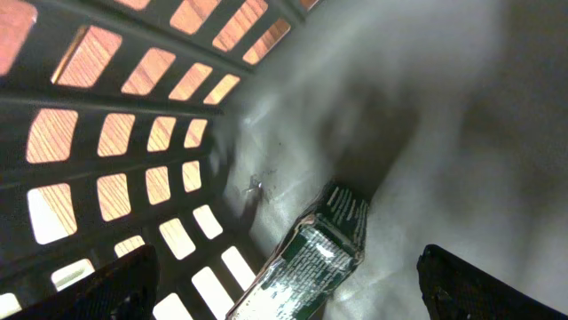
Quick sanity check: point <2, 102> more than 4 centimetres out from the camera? Yes.
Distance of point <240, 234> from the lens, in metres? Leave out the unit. 0.178
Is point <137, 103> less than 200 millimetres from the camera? Yes.
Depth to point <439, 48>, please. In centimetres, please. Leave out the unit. 13.6
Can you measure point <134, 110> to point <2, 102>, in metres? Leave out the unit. 0.042
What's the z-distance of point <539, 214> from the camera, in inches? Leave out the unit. 5.1
